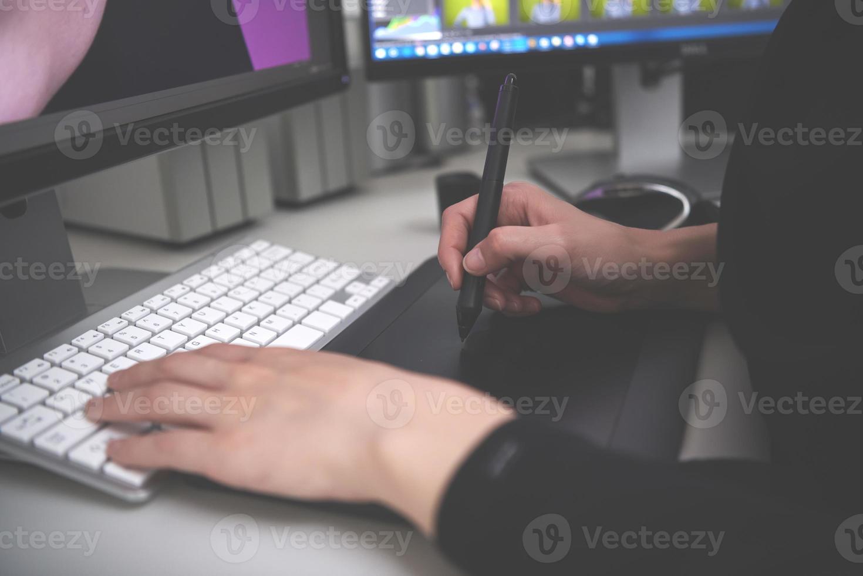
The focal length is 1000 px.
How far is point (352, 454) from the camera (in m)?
0.414
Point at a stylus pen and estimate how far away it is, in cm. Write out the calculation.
Position in the image: (489, 201)
Edge pixels: (464, 338), (512, 74)
Span in pixels = √((512 - 464)² + (338 - 74)²) = 268 px
Physical span ≈ 15.0 cm
Depth = focal length · physical span / span in pixels = 1000 · 15.0 / 268 = 56.0 cm
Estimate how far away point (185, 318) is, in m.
0.527
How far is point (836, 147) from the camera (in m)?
0.439
